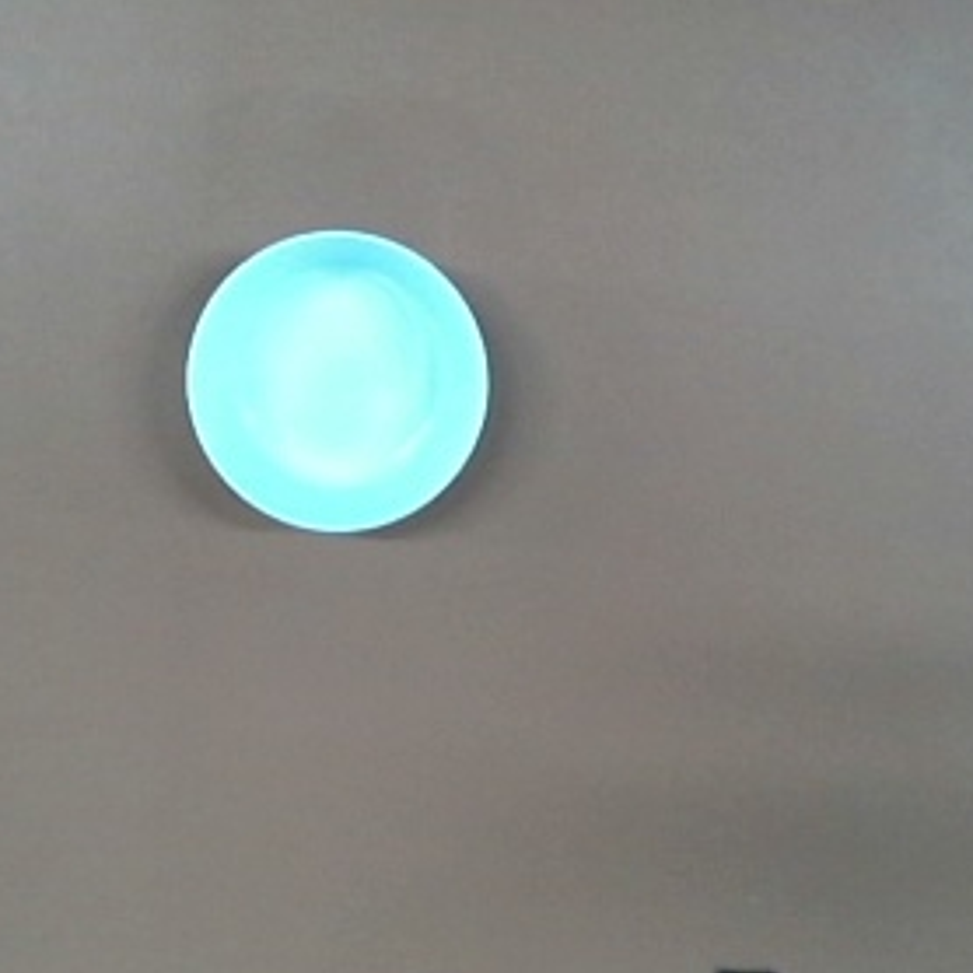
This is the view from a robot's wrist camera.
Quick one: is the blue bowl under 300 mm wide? Yep.
